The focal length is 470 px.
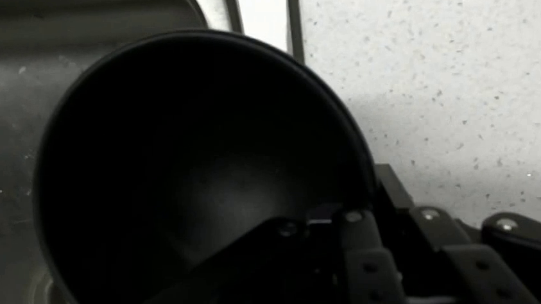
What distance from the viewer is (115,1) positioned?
1.177ft

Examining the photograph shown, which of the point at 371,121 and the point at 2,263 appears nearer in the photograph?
the point at 371,121

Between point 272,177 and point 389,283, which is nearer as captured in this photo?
point 389,283

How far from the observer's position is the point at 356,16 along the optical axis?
25.6 centimetres

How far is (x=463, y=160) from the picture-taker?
0.867 ft

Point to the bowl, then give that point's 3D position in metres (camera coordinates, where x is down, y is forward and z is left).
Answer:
(185,132), at (-0.008, 0.202, 0.037)

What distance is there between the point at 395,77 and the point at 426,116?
1.12 inches

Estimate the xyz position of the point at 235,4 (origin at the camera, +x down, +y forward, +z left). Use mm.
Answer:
(-82, 260, 19)

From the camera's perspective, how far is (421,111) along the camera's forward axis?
0.261 meters

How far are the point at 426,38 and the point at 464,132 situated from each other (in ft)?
0.188

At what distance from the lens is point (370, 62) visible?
259 mm

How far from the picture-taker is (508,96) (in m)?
0.255

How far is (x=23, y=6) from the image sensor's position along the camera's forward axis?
1.198 ft

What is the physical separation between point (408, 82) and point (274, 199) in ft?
0.356

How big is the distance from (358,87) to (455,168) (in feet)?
0.237

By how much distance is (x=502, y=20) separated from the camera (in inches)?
9.76

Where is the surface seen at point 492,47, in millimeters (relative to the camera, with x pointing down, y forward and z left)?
(-57, 251, -121)

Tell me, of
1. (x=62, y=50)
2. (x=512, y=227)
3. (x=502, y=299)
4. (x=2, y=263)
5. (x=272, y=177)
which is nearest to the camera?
(x=502, y=299)
